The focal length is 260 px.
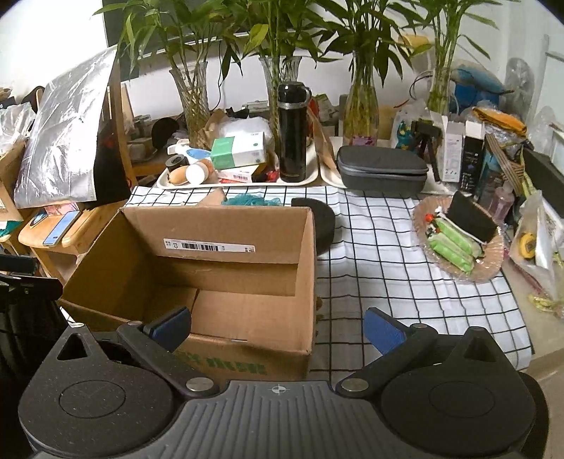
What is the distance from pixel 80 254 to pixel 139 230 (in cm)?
50.2

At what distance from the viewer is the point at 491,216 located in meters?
0.44

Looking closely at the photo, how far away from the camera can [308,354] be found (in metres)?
0.17

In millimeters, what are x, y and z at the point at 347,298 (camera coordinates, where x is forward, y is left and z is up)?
(393, -105, -80)

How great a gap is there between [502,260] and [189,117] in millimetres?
883

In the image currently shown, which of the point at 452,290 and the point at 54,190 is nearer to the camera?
the point at 452,290

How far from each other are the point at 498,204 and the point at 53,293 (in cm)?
74.4

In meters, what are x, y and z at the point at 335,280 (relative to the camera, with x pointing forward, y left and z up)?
(0.422, -0.091, -0.056)

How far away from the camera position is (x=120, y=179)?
0.78 meters

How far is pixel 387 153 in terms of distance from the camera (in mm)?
575

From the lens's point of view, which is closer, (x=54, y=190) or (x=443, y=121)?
(x=443, y=121)

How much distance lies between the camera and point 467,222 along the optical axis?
1.467 ft

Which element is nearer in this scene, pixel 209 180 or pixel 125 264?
pixel 125 264

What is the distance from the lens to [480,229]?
42.8 centimetres

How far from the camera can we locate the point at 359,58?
545 mm

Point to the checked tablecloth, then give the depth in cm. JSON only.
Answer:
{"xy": [387, 254], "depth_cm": 45.6}

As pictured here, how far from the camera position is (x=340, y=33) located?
1.620ft

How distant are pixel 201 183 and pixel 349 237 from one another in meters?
0.40
